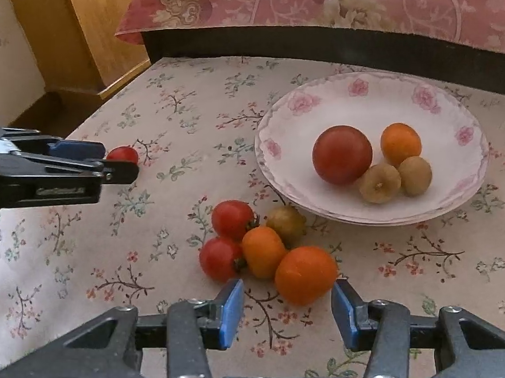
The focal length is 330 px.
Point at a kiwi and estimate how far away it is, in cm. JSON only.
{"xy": [286, 222], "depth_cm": 21.1}
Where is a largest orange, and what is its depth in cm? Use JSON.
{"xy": [306, 274], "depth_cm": 17.7}
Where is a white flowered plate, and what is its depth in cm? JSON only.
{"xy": [293, 111], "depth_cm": 28.5}
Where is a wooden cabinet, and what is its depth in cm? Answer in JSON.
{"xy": [80, 0], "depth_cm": 57.1}
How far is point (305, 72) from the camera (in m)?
0.372
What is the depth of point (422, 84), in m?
0.274
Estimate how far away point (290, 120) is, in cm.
28.2
